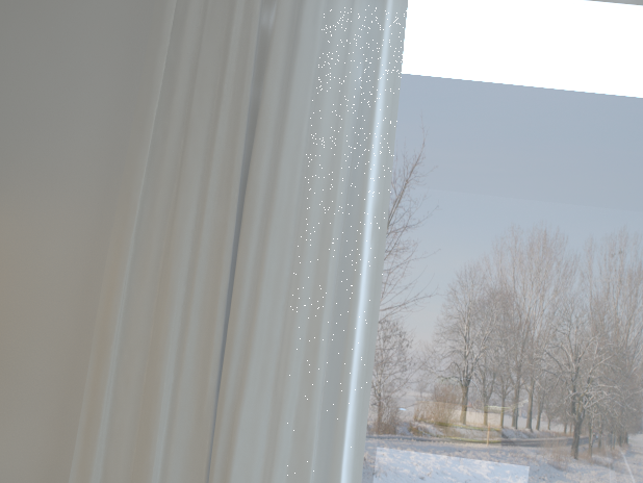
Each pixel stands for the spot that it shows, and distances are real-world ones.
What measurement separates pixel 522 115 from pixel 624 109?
287mm

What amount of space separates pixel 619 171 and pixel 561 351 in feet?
1.75

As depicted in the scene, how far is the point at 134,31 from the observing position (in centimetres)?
262

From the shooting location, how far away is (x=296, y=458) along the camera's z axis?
2.37 m

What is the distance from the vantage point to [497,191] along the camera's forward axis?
2605mm

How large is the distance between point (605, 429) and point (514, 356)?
1.02ft

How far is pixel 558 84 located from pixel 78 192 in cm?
139

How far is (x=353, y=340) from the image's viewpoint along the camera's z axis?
7.93 ft

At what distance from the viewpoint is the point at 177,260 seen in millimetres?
2460

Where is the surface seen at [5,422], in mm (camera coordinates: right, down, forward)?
(-865, 494, 2536)

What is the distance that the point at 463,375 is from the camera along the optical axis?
2.56m

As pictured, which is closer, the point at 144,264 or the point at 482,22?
the point at 144,264

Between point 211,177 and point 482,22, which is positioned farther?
point 482,22

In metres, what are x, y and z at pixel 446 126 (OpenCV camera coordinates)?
(0.36, -0.33, 2.63)

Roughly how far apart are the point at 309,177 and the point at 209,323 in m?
0.47

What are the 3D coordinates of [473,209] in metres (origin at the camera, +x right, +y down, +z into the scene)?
(0.43, -0.09, 2.60)

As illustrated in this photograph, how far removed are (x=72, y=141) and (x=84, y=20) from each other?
0.35m

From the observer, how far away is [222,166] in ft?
8.20

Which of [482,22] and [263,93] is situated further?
[482,22]

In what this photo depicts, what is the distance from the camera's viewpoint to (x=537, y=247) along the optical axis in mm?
2582

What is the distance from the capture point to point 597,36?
263 cm
